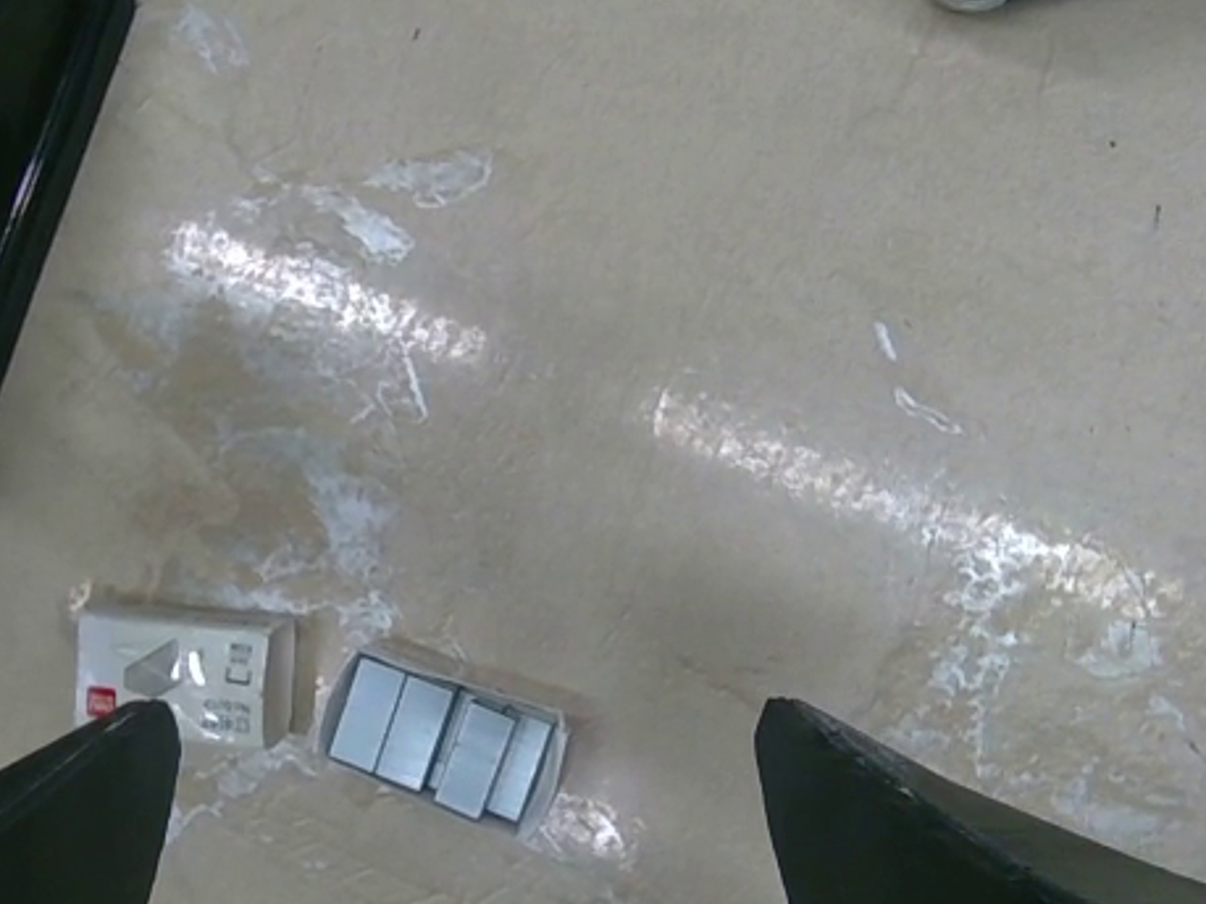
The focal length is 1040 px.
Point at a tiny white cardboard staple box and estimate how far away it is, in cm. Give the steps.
Position in the image: (216, 663)
Endpoints: (78, 665), (292, 685)
Apparent span = sqrt((292 - 78)^2 + (685 - 665)^2) = 215 px
True span: about 5.7 cm
Distance from the camera = focal length * true span / apparent span = 1040 * 5.7 / 215 = 27.6 cm
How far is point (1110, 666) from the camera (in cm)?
23.3
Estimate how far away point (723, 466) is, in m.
0.25
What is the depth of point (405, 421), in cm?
26.6
